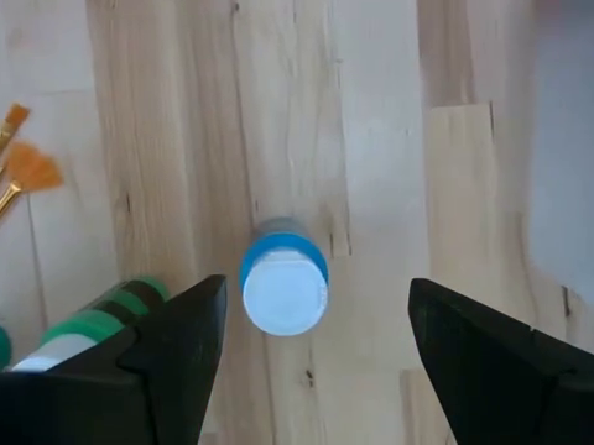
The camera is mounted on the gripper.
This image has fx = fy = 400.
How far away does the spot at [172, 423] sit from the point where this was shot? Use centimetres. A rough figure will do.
7 cm.
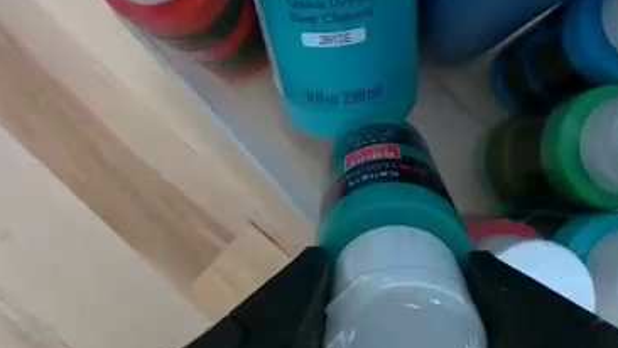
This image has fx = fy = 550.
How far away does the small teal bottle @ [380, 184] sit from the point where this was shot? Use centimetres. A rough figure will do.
11 cm.
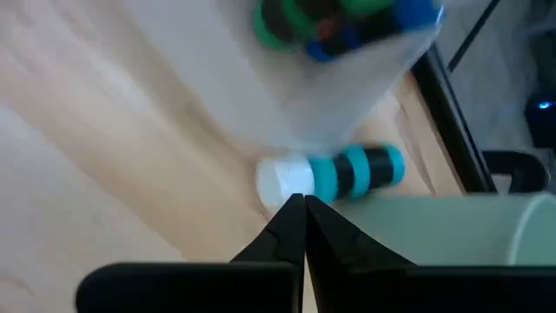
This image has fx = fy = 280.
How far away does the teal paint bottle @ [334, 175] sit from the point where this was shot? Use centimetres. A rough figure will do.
17 cm.
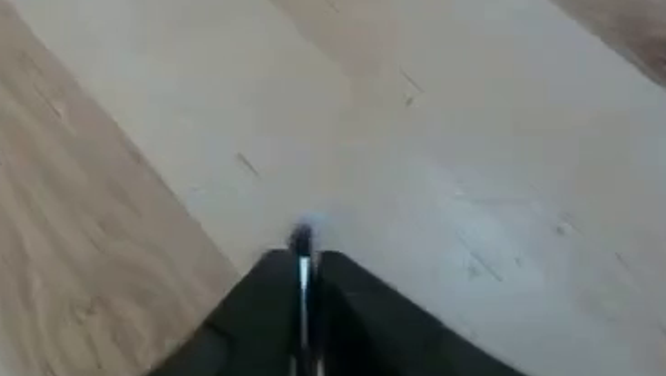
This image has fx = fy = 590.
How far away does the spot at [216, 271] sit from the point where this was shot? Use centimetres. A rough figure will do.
9 cm.
